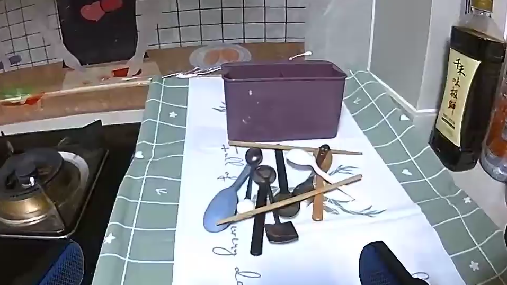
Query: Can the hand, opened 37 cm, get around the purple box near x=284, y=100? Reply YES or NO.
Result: YES
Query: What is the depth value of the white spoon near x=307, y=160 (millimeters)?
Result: around 457 mm
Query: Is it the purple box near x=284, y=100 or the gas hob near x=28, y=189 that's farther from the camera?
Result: the purple box
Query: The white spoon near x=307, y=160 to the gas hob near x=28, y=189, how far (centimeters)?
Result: around 38.4 cm
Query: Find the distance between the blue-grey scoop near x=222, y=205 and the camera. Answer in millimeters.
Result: around 365 mm
